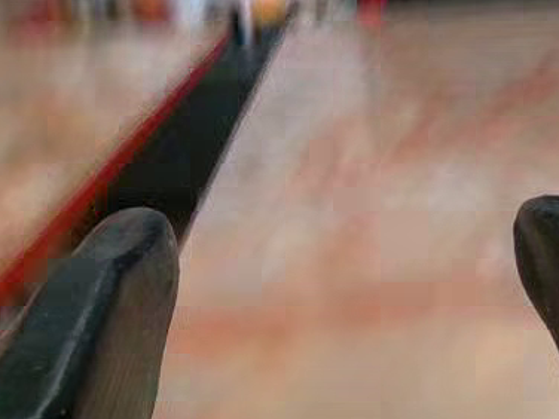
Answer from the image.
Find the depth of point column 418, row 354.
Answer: It's 9.6 inches away.
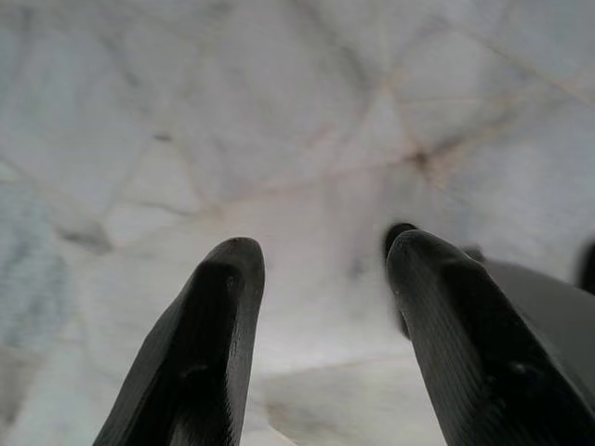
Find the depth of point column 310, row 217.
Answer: It's 26.4 inches away.
